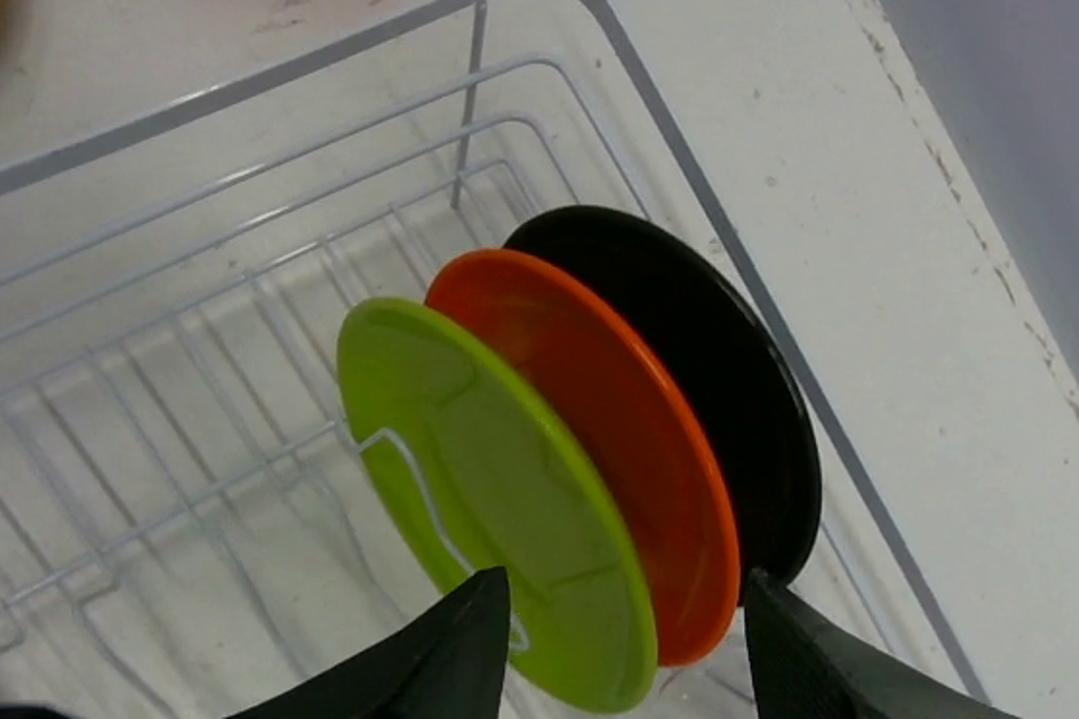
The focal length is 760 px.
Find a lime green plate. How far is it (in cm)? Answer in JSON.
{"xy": [521, 501], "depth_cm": 21.0}
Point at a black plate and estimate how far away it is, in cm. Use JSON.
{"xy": [722, 356], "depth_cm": 20.5}
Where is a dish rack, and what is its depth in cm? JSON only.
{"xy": [198, 549], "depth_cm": 28.2}
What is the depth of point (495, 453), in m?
0.205
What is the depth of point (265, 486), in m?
0.290
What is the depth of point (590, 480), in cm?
18.3
